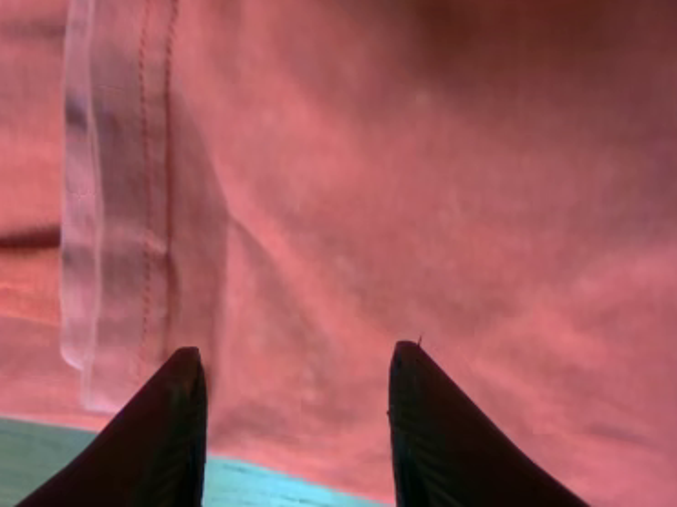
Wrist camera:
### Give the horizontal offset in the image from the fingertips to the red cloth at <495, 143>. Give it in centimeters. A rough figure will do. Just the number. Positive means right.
5

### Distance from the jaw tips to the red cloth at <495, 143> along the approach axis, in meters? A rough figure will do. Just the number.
0.07

